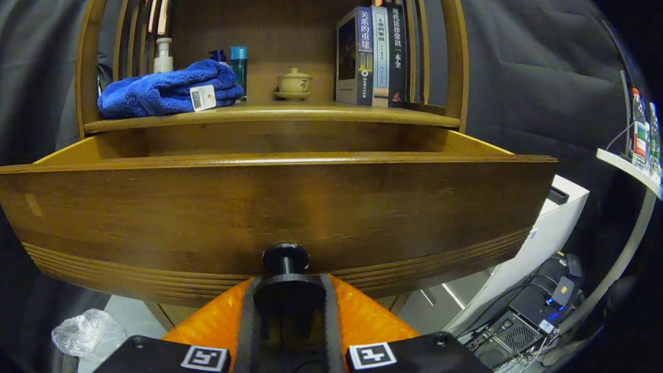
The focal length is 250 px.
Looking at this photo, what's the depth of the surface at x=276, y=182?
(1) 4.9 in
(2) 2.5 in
(1) 4.9 in
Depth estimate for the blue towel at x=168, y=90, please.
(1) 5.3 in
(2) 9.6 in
(2) 9.6 in
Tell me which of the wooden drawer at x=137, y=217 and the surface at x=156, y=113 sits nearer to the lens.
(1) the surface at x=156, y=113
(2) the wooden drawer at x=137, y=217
(2) the wooden drawer at x=137, y=217
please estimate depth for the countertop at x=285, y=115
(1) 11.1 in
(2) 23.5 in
(1) 11.1 in
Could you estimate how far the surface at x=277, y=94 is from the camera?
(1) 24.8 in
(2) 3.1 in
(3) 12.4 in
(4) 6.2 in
(1) 24.8 in
